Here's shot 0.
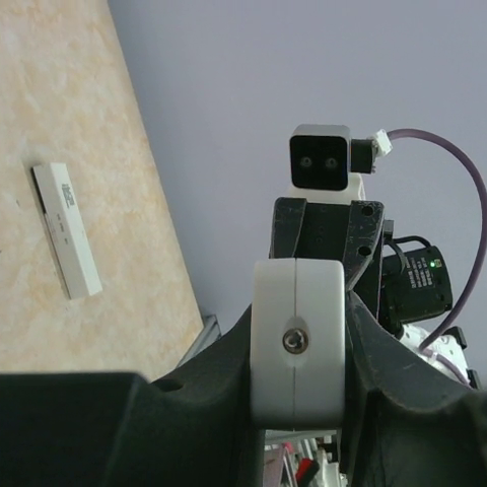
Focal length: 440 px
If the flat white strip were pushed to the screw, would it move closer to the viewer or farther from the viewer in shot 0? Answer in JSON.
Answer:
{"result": "closer"}
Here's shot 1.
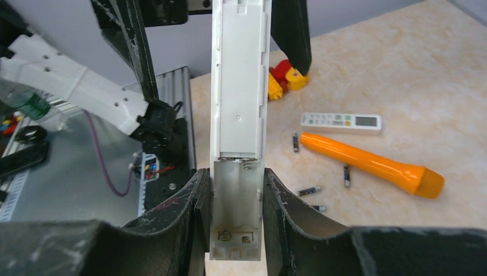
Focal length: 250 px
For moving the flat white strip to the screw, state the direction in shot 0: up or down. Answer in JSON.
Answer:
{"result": "down"}
